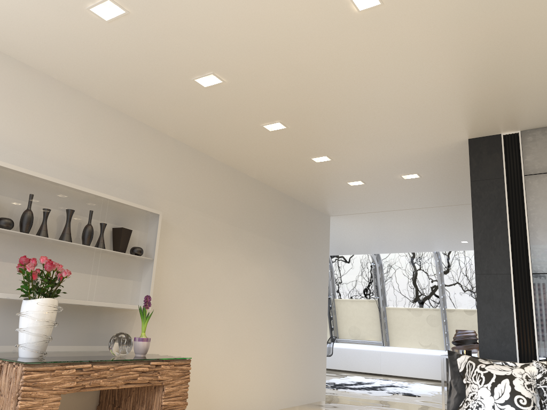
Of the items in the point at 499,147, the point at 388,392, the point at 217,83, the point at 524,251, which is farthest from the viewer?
the point at 388,392

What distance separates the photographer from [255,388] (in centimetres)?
580

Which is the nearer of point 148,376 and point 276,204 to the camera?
point 148,376

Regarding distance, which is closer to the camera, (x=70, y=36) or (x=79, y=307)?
(x=70, y=36)

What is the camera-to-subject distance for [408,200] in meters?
6.81

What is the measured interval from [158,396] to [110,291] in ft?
3.12

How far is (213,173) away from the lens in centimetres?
549

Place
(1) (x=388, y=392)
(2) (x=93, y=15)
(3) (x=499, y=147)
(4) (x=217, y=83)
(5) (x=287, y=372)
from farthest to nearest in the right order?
(1) (x=388, y=392)
(5) (x=287, y=372)
(3) (x=499, y=147)
(4) (x=217, y=83)
(2) (x=93, y=15)

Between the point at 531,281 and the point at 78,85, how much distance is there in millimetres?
4160

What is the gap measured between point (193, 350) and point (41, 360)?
225 cm

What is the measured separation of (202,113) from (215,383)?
2912mm

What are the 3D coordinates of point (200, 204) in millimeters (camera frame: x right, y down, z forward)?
(-813, -3, 5246)

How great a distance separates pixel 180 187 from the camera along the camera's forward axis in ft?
16.5

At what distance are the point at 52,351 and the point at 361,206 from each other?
484cm

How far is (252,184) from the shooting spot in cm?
615

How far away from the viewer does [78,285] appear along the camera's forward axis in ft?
12.2

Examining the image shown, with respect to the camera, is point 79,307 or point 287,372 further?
point 287,372

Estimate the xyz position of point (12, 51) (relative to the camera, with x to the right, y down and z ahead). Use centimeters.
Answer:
(-194, -114, 352)

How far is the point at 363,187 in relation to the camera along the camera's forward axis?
6.29m

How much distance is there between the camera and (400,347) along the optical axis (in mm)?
12325

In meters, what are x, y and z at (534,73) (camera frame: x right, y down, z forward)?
(1.88, -0.95, 3.42)

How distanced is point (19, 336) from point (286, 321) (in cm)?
403

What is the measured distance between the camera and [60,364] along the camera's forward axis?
2.89m
